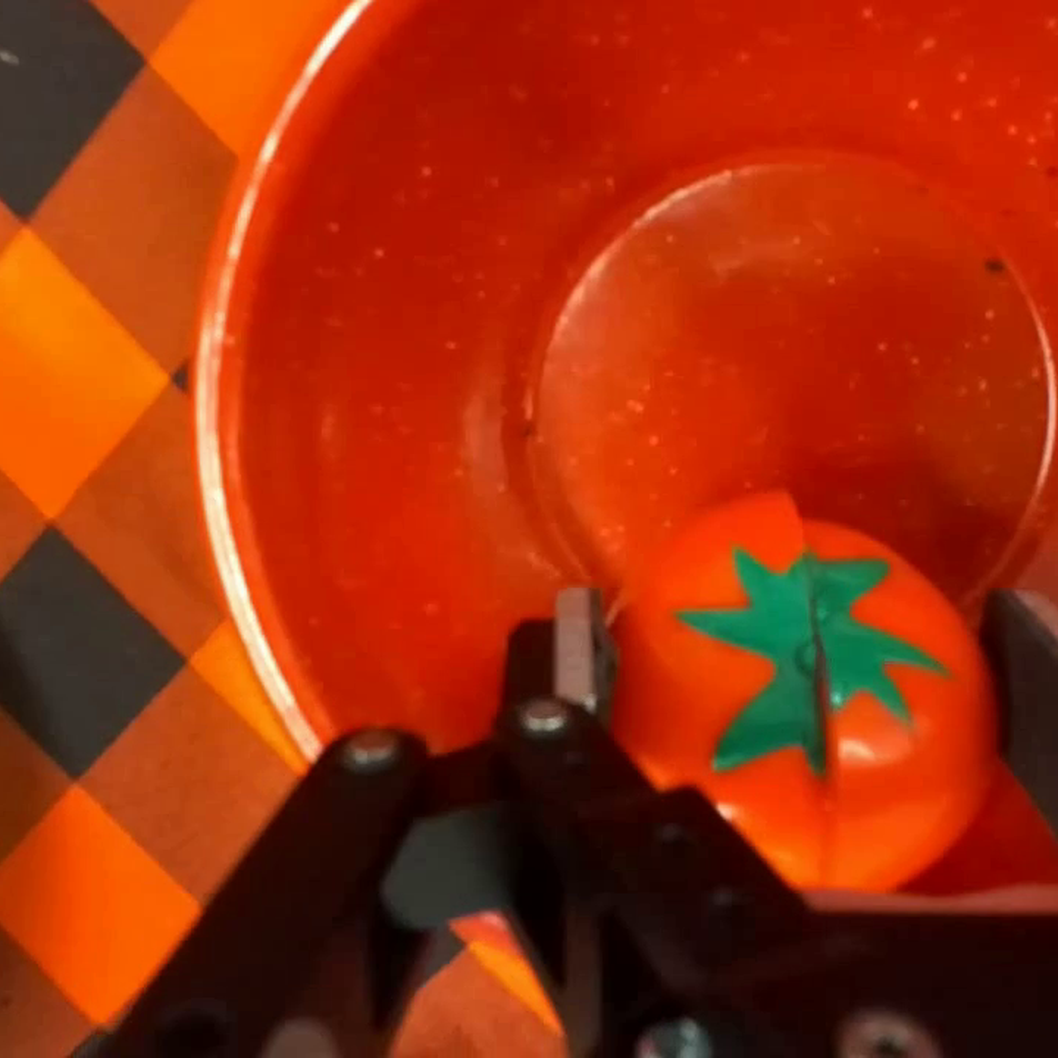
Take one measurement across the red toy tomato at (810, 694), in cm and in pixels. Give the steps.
Physical size ≈ 5.7 cm
Edges: (646, 571), (974, 817)
Apparent size = √((974 - 646)² + (817 - 571)²) = 410 px
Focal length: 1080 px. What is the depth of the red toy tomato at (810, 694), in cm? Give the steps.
Depth = focal length × physical size / apparent size = 1080 × 5.7 / 410 = 15.0 cm
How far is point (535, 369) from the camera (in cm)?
19.3
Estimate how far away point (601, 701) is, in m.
0.142
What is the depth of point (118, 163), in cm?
20.2
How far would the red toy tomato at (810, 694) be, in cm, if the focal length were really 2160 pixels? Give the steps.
Depth = focal length × physical size / apparent size = 2160 × 5.7 / 410 = 30.0 cm
